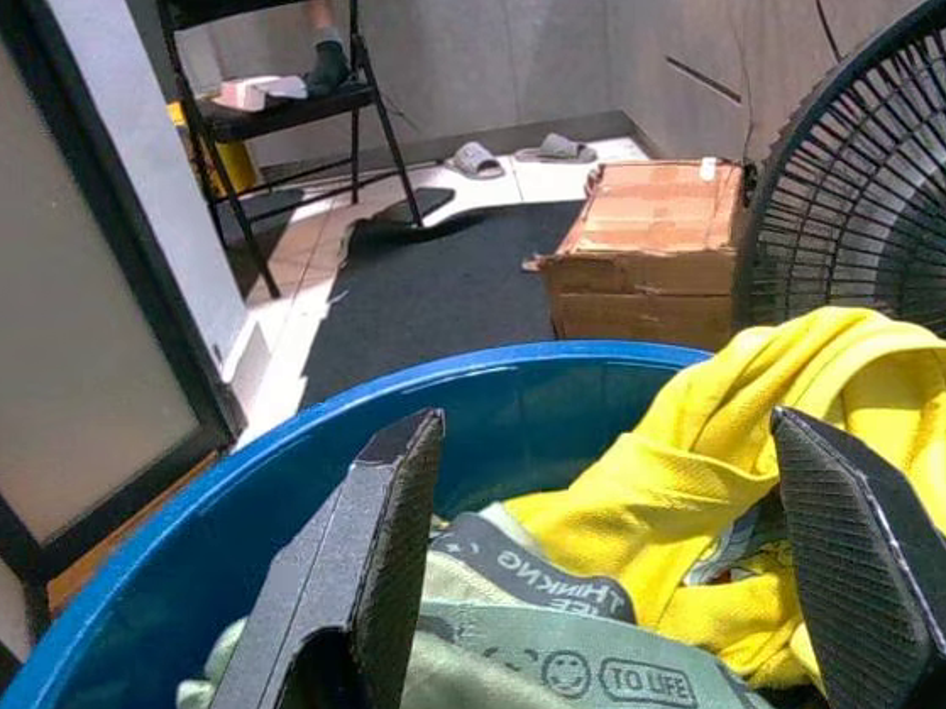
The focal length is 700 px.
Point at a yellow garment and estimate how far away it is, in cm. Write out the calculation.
Location: (647, 513)
Edges: (740, 333), (792, 684)
Size in pixels = √((792 - 740)² + (684 - 333)²) = 355 px
True size ≈ 12.1 cm
Distance = focal length × true size / size in pixels = 700 × 12.1 / 355 = 23.9 cm
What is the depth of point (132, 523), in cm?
100.2
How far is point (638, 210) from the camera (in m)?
1.192
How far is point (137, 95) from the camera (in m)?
0.997
